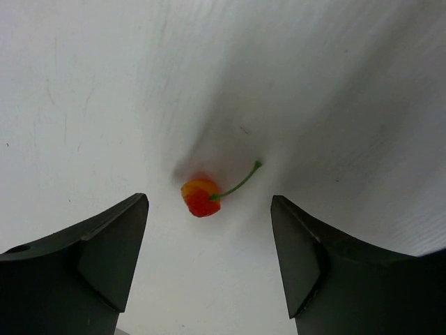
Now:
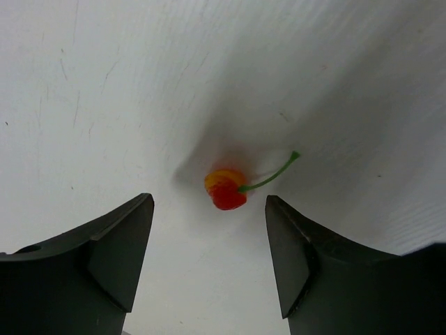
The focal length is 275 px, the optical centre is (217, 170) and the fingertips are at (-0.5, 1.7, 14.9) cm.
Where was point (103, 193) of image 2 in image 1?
[97, 204]
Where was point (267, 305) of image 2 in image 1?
[273, 305]
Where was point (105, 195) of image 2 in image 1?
[99, 206]
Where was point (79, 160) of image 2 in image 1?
[74, 175]
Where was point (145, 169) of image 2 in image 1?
[131, 182]
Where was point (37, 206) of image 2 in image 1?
[40, 218]
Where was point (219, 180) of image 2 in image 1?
[191, 190]
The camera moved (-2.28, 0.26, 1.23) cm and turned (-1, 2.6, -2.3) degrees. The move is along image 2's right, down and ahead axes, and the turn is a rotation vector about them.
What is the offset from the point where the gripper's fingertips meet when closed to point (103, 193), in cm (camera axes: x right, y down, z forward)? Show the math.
Match in image 1: (97, 204)
Lens distortion: small
With the camera's turn undone = (97, 204) rotated by (1, -2.6, 2.3) degrees = (81, 195)
Parallax in x = 81 - 103 = -22 px
Pixels from centre = 81 - 217 = -136 px
Depth = (focal length * move right - pixels from centre * move ahead) / parallax = (275 * (-2.28) - (-136) * 1.23) / (-22) = (-627 - (-167.28)) / (-22) = -459.72 / (-22) = 20.9 cm
Right of the camera = (x - centre x) * depth / focal length = (103 - 217) * 20.9 / 275 = -8.7 cm
Down from the camera = (y - centre y) * depth / focal length = (193 - 170) * 20.9 / 275 = 1.7 cm
From the fingertips = (right, down, depth) - fingertips = (-8.7, 1.7, 20.9) - (-0.5, 1.7, 14.9) = (-8.2, 0.0, 6.0) cm
Between the fingers? no
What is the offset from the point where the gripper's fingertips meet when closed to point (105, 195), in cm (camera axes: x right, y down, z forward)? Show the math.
Match in image 1: (99, 206)
Lens distortion: small
With the camera's turn undone = (99, 206) rotated by (1, -2.6, 2.3) degrees = (83, 197)
Parallax in x = 83 - 105 = -22 px
Pixels from centre = 83 - 217 = -134 px
Depth = (focal length * move right - pixels from centre * move ahead) / parallax = (275 * (-2.28) - (-134) * 1.23) / (-22) = (-627 - (-164.82)) / (-22) = -462.18 / (-22) = 21.0 cm
Right of the camera = (x - centre x) * depth / focal length = (105 - 217) * 21.0 / 275 = -8.6 cm
Down from the camera = (y - centre y) * depth / focal length = (195 - 170) * 21.0 / 275 = 1.9 cm
From the fingertips = (right, down, depth) - fingertips = (-8.6, 1.9, 21.0) - (-0.5, 1.7, 14.9) = (-8.1, 0.2, 6.1) cm
Between the fingers? no
